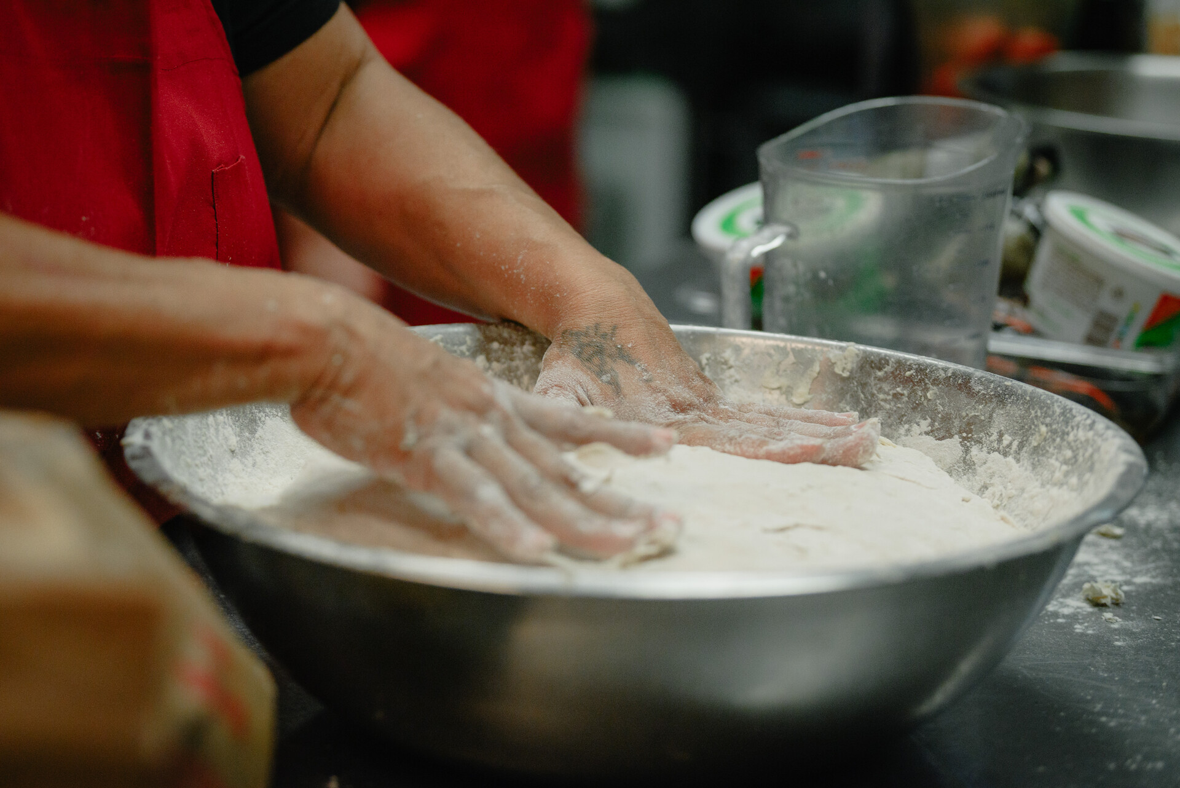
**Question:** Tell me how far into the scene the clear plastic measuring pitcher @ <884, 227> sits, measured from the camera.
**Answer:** About 72.8 centimeters.

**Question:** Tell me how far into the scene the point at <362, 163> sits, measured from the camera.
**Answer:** About 69.1 centimeters.

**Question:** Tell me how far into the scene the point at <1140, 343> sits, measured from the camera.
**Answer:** About 77.5 centimeters.

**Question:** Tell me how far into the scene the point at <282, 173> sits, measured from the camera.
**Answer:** About 72.6 centimeters.

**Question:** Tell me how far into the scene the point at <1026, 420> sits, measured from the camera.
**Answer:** About 53.7 centimeters.

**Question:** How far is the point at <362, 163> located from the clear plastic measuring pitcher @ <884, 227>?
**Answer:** Close to 29.4 centimeters.

